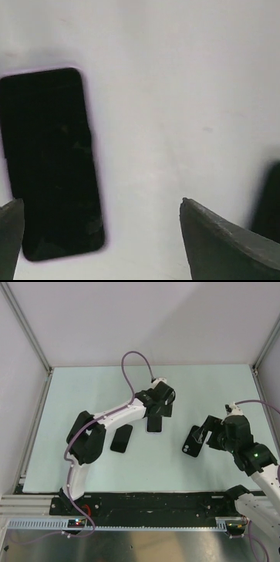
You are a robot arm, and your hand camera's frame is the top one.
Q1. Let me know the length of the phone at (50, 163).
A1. approximately 14.4 cm

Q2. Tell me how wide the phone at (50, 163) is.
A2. approximately 6.6 cm

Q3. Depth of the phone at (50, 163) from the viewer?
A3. approximately 23.2 cm

